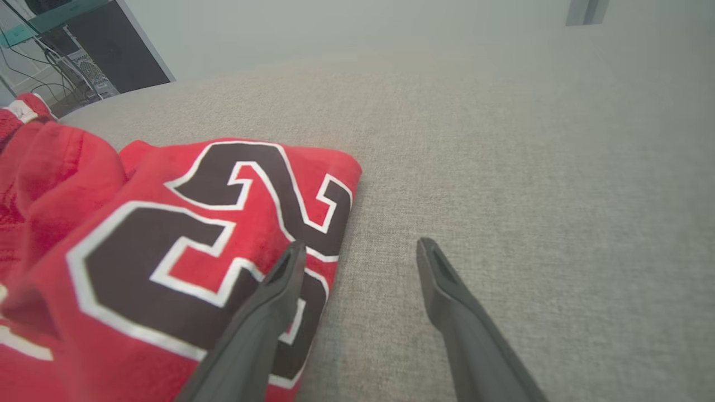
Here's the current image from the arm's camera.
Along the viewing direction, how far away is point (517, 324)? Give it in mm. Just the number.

100

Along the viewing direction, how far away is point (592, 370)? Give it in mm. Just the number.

87

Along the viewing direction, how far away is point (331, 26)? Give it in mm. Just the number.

581

